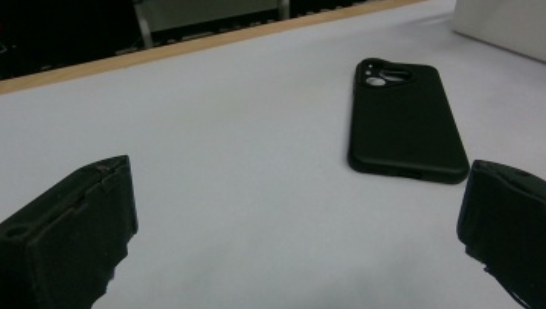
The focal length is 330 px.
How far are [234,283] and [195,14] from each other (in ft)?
5.603

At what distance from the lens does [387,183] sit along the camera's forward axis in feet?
0.711

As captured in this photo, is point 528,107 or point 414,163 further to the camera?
point 528,107

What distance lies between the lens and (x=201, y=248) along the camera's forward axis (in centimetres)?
18.1

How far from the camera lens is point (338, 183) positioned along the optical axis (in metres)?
0.218

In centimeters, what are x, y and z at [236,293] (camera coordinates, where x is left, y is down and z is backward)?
(1.8, 6.8, -16.1)

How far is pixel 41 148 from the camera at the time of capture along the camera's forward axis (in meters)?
0.257

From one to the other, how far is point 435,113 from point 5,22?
1.967m

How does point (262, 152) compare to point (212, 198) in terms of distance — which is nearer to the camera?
point (212, 198)

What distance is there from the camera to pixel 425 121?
0.829ft

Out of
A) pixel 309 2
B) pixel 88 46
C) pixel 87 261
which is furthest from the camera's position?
pixel 309 2

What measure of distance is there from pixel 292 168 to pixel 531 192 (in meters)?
0.164

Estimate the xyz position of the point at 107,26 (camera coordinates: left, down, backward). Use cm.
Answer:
(73.6, -56.7, -144.8)

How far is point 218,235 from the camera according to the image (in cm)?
18.8

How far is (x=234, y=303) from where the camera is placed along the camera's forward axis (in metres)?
0.156

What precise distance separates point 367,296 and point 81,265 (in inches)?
5.26

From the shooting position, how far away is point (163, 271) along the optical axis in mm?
171

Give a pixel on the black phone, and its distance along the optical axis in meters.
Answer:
(403, 119), 0.256 meters
